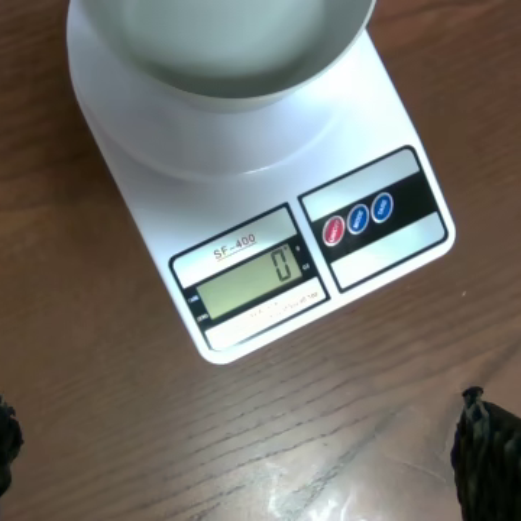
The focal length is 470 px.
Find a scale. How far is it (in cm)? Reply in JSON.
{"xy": [282, 194], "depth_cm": 23.9}
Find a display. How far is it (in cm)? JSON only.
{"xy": [269, 272], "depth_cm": 24.1}
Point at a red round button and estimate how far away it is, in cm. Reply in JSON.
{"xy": [333, 230], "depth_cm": 24.4}
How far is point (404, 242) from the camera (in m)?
0.249
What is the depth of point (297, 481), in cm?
25.5
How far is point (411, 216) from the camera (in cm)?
24.8
